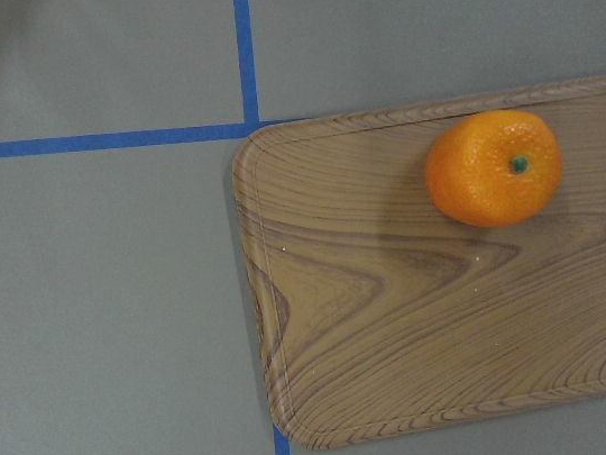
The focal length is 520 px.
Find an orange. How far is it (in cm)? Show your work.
Pixel: (495, 163)
Endpoints: (493, 110), (493, 226)
Size in pixels = 226 - 110 = 116 px
True size ≈ 6.8 cm
Distance from the camera = focal length × true size / size in pixels = 520 × 6.8 / 116 = 30.5 cm
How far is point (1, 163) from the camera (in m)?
0.34
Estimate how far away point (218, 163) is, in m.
0.35
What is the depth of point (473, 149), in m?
0.30
